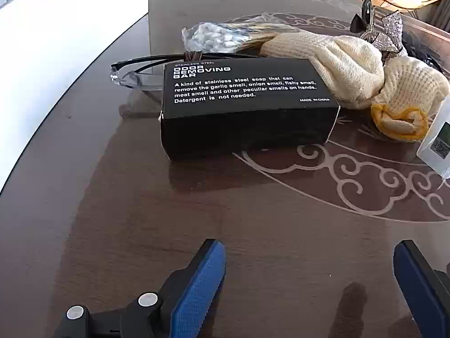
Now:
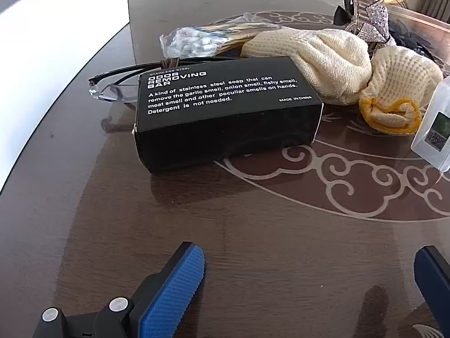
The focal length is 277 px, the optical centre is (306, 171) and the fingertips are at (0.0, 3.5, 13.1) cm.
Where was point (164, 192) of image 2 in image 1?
[182, 179]
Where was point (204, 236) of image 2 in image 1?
[222, 223]
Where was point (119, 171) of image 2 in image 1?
[137, 156]
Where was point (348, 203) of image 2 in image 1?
[357, 201]
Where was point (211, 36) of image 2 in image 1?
[233, 33]
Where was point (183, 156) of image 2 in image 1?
[204, 145]
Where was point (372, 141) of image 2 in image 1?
[381, 145]
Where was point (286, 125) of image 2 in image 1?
[302, 124]
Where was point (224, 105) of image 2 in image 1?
[248, 101]
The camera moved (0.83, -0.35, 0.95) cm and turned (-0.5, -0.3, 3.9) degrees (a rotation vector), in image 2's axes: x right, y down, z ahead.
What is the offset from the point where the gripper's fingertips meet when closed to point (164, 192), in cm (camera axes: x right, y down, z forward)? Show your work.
In image 1: (182, 179)
Lens distortion: too large to triangulate
Depth by eye ≈ 12.9 cm
Right of the camera ≈ -7.3 cm
Down from the camera ≈ 1.1 cm
From the fingertips = (right, down, depth) - fingertips = (-7.3, 1.1, 12.9) - (0.0, 3.5, 13.1) = (-7.3, -2.4, -0.2) cm
Between the fingers? no
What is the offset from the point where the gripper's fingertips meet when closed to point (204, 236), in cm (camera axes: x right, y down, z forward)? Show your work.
In image 1: (222, 223)
Lens distortion: too large to triangulate
Depth by eye ≈ 12.0 cm
Right of the camera ≈ -4.8 cm
Down from the camera ≈ 3.1 cm
From the fingertips = (right, down, depth) - fingertips = (-4.8, 3.1, 12.0) - (0.0, 3.5, 13.1) = (-4.8, -0.4, -1.1) cm
Between the fingers? maybe
